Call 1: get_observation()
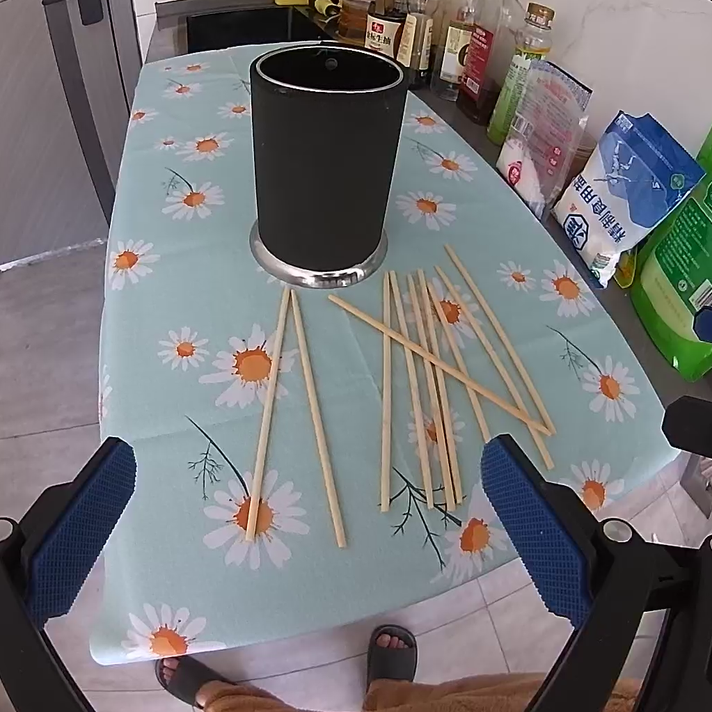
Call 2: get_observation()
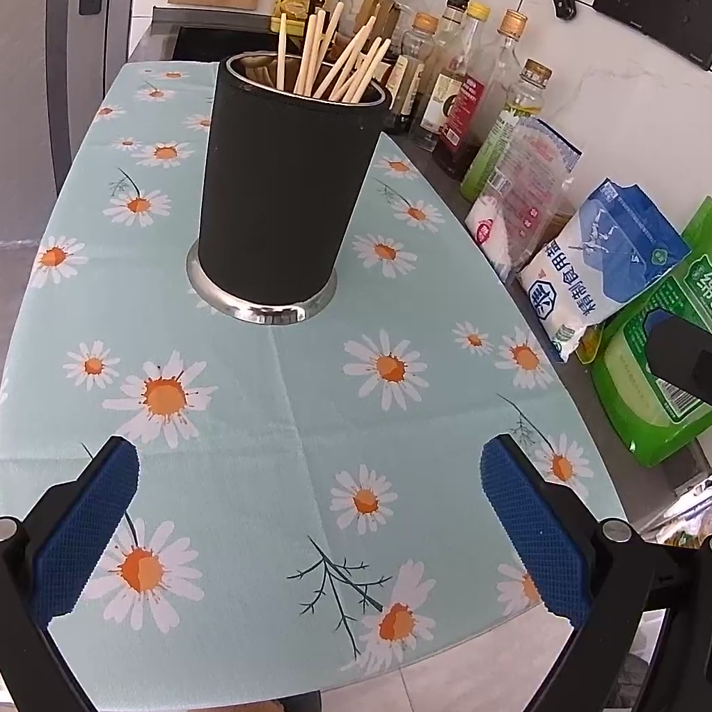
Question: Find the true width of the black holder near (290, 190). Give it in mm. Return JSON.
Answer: {"value_mm": 98}

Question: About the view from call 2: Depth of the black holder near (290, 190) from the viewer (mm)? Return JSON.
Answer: {"value_mm": 236}

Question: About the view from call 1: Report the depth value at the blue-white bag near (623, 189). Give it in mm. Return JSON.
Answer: {"value_mm": 320}

